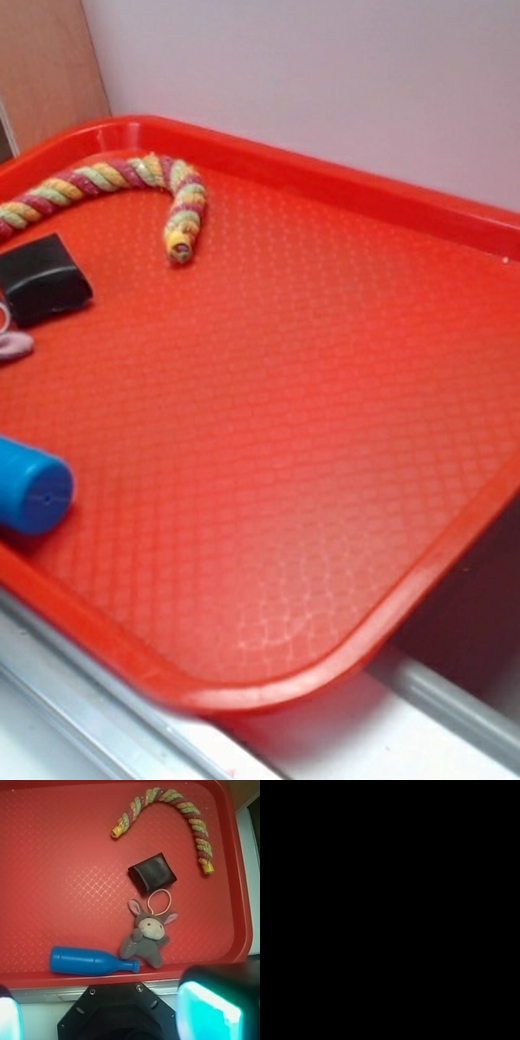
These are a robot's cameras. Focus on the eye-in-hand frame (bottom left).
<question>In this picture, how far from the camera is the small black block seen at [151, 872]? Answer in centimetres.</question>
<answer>29.1 cm.</answer>
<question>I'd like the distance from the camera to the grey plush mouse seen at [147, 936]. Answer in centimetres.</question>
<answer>26.9 cm from the camera.</answer>
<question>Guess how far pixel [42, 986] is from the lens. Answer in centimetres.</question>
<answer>Approximately 26.1 cm.</answer>
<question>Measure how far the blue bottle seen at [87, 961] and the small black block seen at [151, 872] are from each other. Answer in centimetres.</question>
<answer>~14.0 cm</answer>
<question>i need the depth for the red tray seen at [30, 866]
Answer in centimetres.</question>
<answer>I'd estimate 28.8 cm.</answer>
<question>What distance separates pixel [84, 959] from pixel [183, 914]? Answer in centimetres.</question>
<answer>I'd say 14.9 cm.</answer>
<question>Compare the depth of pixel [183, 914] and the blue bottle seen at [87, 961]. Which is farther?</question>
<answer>It's pixel [183, 914].</answer>
